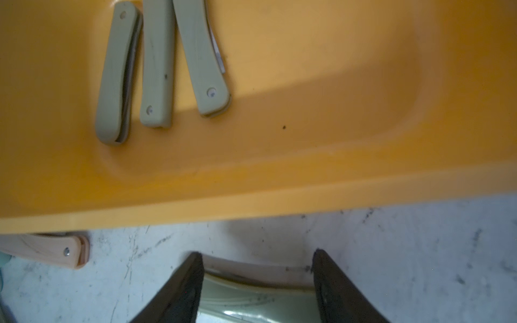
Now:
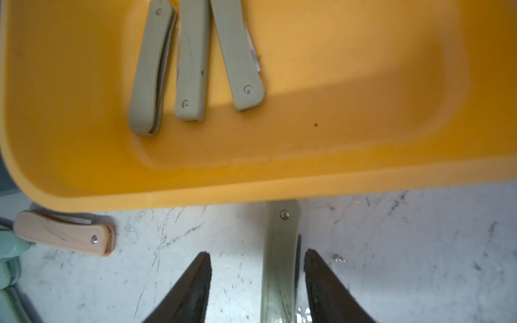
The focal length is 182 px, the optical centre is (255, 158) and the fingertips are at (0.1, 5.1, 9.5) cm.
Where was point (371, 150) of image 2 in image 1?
[342, 153]
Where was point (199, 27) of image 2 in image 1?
[162, 28]
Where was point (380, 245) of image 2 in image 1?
[355, 255]
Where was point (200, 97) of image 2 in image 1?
[164, 102]
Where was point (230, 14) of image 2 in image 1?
[192, 14]
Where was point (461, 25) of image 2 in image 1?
[435, 12]
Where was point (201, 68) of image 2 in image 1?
[165, 72]
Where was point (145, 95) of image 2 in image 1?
[110, 103]
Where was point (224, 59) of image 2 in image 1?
[187, 61]
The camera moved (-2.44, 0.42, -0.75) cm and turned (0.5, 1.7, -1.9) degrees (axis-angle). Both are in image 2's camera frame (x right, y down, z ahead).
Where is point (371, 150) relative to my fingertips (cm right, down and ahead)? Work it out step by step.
Same point in image 1: (342, 153)
Lens distortion: small
Without the rotation = (342, 153) rotated by (-0.5, -1.7, 1.9) degrees = (336, 157)
Shift in x = 336 - 371 = -35 px
Pixels from centre = 336 - 255 = 81 px
Depth = (focal length * move right - pixels from centre * move ahead) / shift = (182 * (-2.44) - 81 * (-0.75)) / (-35) = (-444.08 - (-60.75)) / (-35) = -383.33 / (-35) = 11.0 cm
Right of the camera = (x - centre x) * depth / focal length = (371 - 255) * 11.0 / 182 = 7.0 cm
Down from the camera = (y - centre y) * depth / focal length = (150 - 158) * 11.0 / 182 = -0.5 cm
Offset = (right, down, depth) - fingertips = (7.0, -0.5, 11.0) - (0.1, 5.1, 9.5) = (6.9, -5.6, 1.5) cm
Between the fingers? no
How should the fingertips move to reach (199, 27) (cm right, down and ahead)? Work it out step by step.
Same point in image 1: (162, 28)
Lens distortion: small
Without the rotation = (162, 28) rotated by (-0.5, -1.7, 1.9) degrees = (160, 25)
Shift in x = 160 - 199 = -39 px
Pixels from centre = 160 - 255 = -95 px
Depth = (focal length * move right - pixels from centre * move ahead) / shift = (182 * (-2.44) - (-95) * (-0.75)) / (-39) = (-444.08 - 71.25) / (-39) = -515.33 / (-39) = 13.2 cm
Right of the camera ≈ -4.1 cm
Down from the camera ≈ -8.9 cm
Offset = (right, down, depth) - fingertips = (-4.1, -8.9, 13.2) - (0.1, 5.1, 9.5) = (-4.2, -14.0, 3.7) cm
Between the fingers? no
